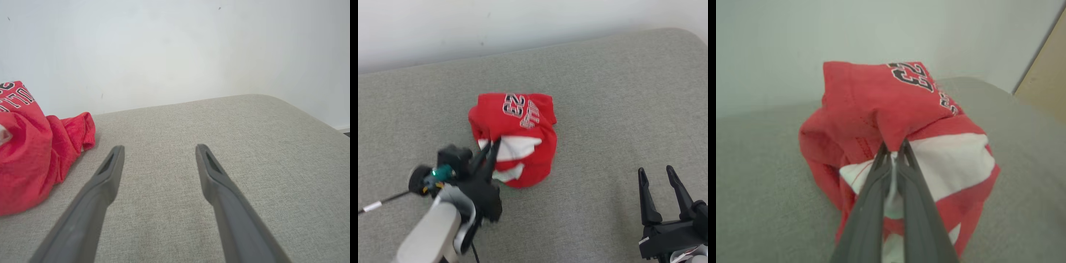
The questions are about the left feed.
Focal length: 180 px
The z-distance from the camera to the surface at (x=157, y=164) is 243 mm.
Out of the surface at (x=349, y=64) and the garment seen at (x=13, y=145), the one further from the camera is the surface at (x=349, y=64).
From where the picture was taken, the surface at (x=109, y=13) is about 484 mm away.
